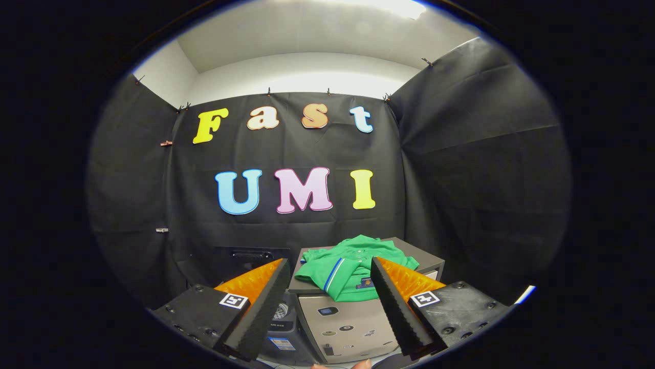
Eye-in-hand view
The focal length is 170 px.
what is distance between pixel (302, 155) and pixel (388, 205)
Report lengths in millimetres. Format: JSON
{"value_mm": 750}

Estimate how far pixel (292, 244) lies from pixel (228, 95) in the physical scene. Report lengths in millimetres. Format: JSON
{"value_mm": 1615}

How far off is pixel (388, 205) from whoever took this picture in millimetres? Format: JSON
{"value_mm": 1199}

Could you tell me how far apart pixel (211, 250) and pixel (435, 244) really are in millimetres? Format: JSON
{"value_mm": 1580}

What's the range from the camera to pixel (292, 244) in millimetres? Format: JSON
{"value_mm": 1032}

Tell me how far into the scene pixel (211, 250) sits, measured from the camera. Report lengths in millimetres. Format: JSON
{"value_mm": 909}

